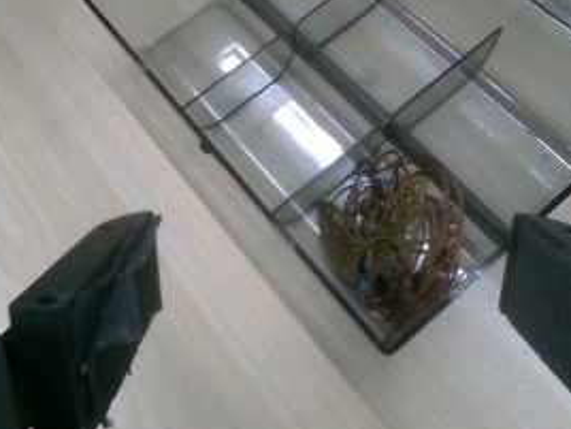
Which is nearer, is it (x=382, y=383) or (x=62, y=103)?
(x=382, y=383)

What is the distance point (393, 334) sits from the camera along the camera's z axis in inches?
6.66

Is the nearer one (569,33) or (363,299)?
(363,299)

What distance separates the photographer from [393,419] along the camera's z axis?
16.6cm

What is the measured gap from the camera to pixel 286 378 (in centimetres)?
17.5

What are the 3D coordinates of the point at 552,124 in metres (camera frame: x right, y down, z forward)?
(0.111, -0.037, 0.190)

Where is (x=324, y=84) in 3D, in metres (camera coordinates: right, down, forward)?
(0.018, -0.059, 0.209)

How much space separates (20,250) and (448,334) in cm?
18.4

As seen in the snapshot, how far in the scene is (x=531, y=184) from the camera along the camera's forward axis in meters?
0.184

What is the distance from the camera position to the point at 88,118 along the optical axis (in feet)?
0.732

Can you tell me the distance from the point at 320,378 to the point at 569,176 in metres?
0.127

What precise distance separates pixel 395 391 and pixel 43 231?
0.536 feet

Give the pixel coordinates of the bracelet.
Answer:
(395, 231)

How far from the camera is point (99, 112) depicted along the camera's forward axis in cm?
22.4

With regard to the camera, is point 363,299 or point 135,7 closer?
point 363,299

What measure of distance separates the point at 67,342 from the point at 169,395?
0.127 m

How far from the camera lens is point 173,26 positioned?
0.233 meters

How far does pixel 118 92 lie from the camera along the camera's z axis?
0.225 m
